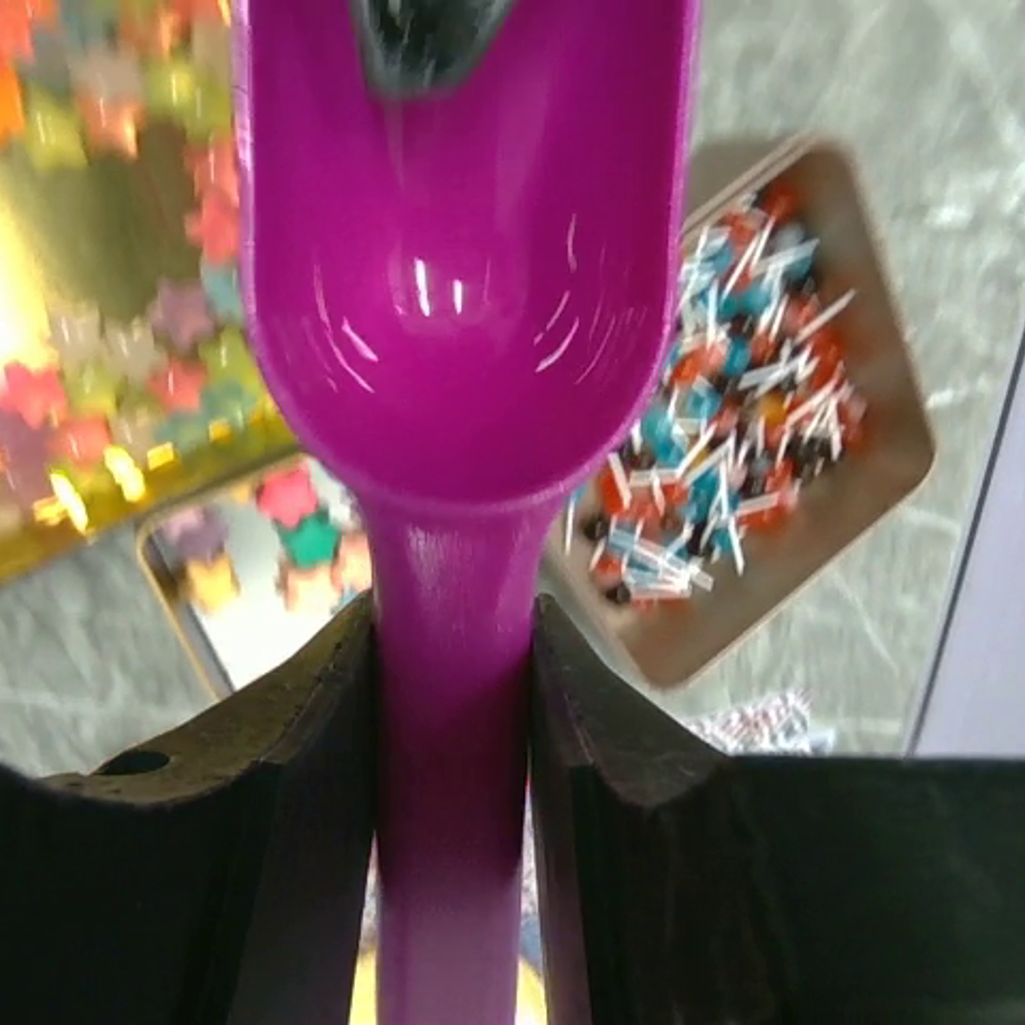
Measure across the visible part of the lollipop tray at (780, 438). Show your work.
Real size ≈ 22.5 cm
Opposite edges: (671, 686), (857, 188)
Size in pixels = √((857 − 671)² + (686 − 188)²) = 532 px
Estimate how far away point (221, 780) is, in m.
0.068
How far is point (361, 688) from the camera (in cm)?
10.9
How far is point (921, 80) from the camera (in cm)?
38.6
